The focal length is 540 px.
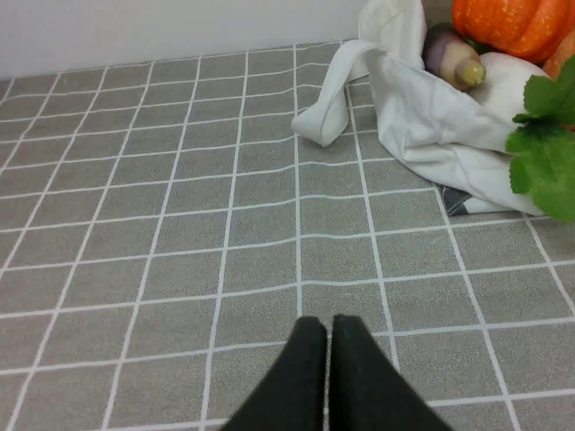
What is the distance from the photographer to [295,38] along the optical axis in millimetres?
553

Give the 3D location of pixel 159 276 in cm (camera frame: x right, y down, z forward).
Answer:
(-7.8, 3.8, 33.5)

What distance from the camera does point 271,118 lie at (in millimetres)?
457

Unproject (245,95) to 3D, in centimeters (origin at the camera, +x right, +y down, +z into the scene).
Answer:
(-3.7, -10.8, 49.2)

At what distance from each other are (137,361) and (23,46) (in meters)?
0.40

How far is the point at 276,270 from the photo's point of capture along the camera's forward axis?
1.067ft

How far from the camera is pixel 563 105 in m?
0.28

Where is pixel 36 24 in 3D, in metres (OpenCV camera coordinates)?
(-0.240, -0.184, 0.538)

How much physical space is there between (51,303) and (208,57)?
32.0cm

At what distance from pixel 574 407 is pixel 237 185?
0.826 ft

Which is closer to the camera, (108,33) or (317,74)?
(317,74)

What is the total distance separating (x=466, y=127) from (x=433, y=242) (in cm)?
7.2

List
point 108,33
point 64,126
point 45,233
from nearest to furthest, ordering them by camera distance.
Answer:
point 45,233 < point 64,126 < point 108,33

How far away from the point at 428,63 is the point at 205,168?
0.586 feet

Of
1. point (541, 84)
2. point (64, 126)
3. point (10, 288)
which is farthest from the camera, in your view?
point (64, 126)

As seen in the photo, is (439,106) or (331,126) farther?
(331,126)

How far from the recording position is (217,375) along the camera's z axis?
0.28 metres

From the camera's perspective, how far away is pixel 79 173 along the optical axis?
1.412 ft

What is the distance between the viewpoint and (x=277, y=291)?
1.027ft

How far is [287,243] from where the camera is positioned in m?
0.34

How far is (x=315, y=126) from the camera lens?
1.287 ft

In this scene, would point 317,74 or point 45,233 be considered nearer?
point 45,233

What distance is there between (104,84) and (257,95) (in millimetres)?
160
